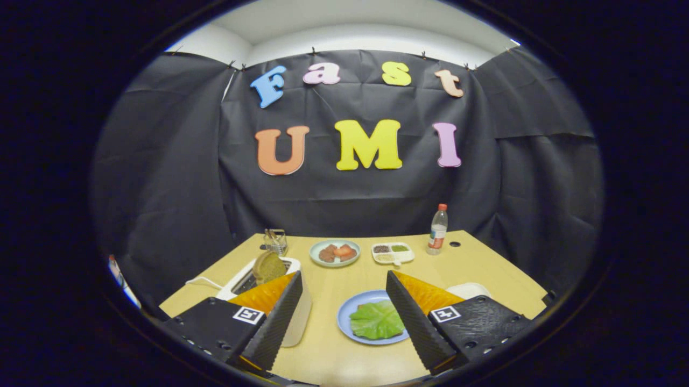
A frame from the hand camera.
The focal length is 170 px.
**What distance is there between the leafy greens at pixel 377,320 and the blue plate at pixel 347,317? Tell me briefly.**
Approximately 7.3 centimetres.

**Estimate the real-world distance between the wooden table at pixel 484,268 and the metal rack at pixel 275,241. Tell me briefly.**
Roughly 80.9 centimetres in a straight line.

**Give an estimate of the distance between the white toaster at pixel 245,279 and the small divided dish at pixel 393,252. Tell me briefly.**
~54.5 centimetres

